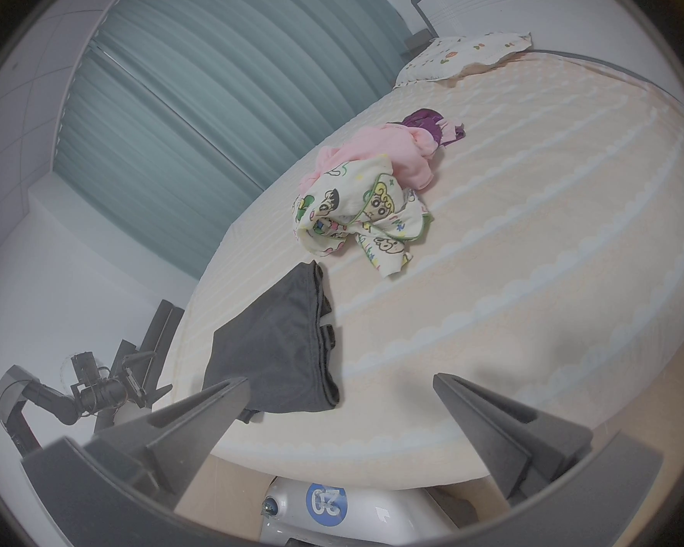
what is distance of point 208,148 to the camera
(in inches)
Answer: Approximately 50.3in.
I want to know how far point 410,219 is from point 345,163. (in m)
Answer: I'd say 0.105m.
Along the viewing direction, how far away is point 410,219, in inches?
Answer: Roughly 8.9in.
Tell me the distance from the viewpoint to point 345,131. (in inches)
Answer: Its depth is about 33.6in.
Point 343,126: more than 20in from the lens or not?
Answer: Yes
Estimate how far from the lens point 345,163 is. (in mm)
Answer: Approximately 231mm.
